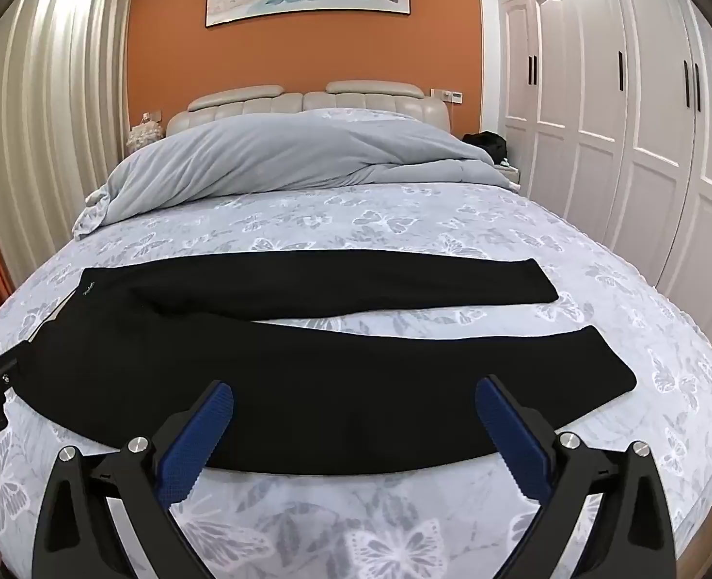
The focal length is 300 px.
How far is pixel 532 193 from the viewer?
1667 mm

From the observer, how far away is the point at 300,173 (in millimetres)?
906

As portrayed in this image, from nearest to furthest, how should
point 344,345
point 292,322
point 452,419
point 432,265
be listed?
point 452,419 → point 344,345 → point 292,322 → point 432,265

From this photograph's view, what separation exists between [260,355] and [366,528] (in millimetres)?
203

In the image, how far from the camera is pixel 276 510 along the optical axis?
177 mm

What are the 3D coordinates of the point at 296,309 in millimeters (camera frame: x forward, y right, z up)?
(373, -75, -25)

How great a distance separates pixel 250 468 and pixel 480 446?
0.196 meters

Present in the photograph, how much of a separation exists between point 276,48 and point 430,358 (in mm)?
2152

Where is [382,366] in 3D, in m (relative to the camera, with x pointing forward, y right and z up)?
(0.292, 0.026, -0.077)

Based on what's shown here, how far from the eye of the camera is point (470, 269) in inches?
18.33

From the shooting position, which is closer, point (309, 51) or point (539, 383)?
point (539, 383)

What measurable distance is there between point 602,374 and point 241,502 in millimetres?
399

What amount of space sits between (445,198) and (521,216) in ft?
0.819

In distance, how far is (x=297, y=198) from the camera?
85.4 centimetres

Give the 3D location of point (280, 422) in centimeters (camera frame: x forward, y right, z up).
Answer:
(23.7, -6.6, -11.6)

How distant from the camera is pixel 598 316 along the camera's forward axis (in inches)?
14.10

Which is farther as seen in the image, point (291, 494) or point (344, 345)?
point (344, 345)

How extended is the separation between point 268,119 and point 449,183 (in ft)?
2.281

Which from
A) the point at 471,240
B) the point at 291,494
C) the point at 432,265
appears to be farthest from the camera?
the point at 471,240

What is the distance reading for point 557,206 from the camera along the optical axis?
144.0cm

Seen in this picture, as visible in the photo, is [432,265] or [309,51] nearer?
[432,265]

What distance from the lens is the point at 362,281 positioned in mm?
428

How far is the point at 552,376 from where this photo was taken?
264mm
